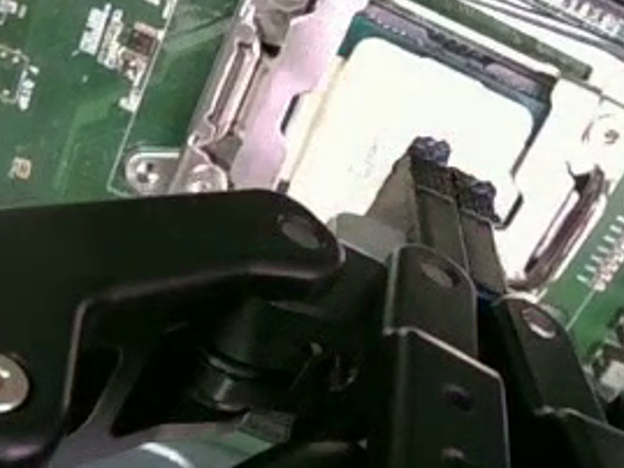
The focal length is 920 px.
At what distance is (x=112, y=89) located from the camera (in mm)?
193

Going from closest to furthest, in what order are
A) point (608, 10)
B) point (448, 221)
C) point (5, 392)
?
point (5, 392)
point (448, 221)
point (608, 10)

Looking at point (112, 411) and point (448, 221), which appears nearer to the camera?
point (112, 411)

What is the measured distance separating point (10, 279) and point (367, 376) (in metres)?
0.04

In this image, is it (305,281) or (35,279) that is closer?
(35,279)

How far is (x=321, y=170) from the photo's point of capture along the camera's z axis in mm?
188

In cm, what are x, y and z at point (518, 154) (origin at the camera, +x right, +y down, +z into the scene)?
(4.1, -1.6, 18.3)

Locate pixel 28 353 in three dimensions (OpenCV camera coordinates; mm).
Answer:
(-23, 10, 76)

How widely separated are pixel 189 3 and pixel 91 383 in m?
0.11

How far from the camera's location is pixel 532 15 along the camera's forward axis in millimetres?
177

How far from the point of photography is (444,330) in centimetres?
10.7

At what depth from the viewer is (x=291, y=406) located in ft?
0.37

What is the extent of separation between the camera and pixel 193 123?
0.19 m

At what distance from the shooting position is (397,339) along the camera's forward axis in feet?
0.32

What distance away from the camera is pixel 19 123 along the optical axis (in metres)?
0.20

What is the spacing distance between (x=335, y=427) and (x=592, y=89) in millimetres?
106

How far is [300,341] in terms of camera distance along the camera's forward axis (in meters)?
0.11

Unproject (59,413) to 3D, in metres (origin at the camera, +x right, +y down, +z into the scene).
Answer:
(-0.020, 0.014, 0.073)

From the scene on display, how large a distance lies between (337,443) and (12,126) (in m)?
0.14

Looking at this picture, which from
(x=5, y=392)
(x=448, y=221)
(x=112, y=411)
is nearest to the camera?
(x=5, y=392)

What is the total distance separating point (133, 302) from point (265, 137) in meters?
0.10

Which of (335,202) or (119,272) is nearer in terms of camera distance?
(119,272)

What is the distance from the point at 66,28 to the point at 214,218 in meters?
0.10
